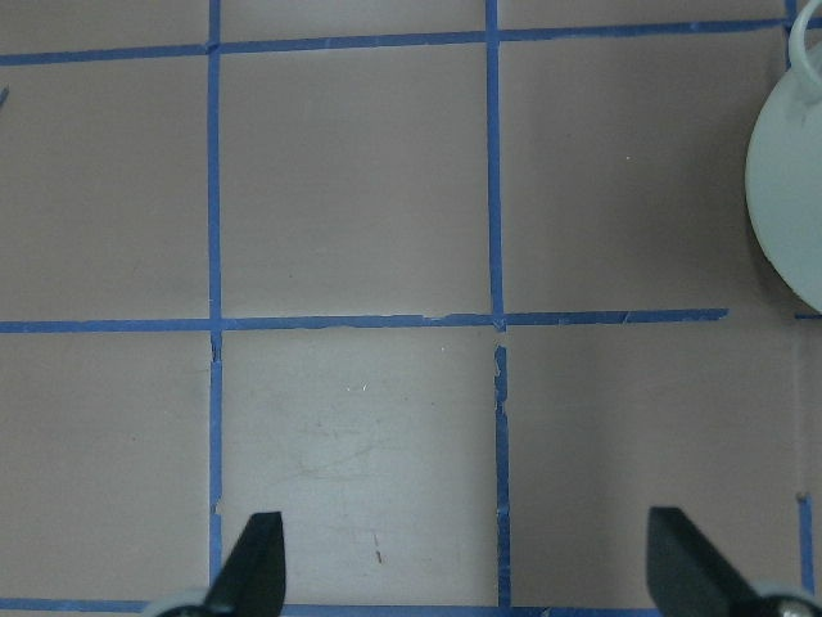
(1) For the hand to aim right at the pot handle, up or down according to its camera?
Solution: up
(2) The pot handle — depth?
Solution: 42.9 centimeters
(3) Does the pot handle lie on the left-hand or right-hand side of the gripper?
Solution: right
